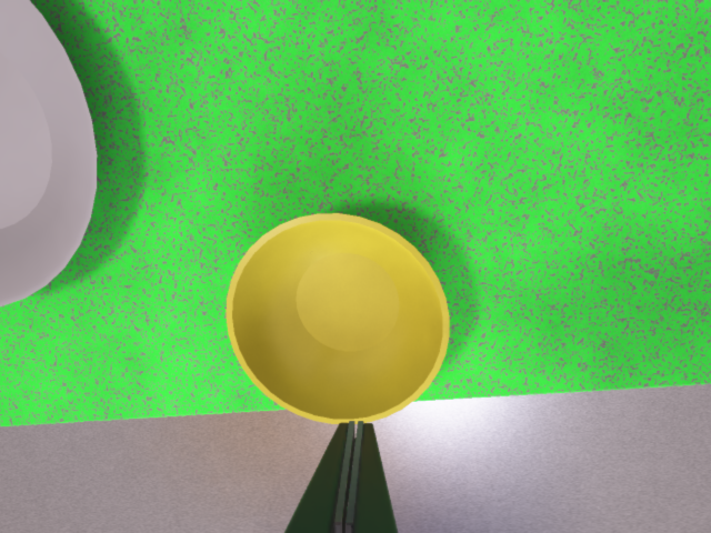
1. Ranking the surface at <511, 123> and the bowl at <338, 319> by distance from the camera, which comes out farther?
The bowl at <338, 319>, I'd say.
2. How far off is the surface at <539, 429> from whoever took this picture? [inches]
I'd estimate 42.0 in.
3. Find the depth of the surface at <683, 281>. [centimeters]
Looks like 21.7 cm.
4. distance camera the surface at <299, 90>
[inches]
8.8 in, roughly.
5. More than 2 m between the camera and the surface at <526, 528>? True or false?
false
